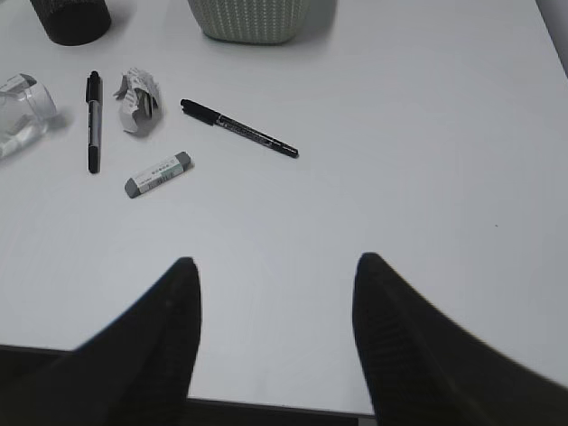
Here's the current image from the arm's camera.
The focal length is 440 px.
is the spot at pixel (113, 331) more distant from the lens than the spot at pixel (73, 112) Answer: No
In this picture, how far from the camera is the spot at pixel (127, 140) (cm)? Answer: 44.1 centimetres
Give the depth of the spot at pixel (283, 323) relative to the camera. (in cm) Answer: 33.9 centimetres
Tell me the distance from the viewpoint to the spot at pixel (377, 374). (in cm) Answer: 10.2 centimetres
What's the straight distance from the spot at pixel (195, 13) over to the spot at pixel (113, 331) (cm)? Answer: 48.5 centimetres
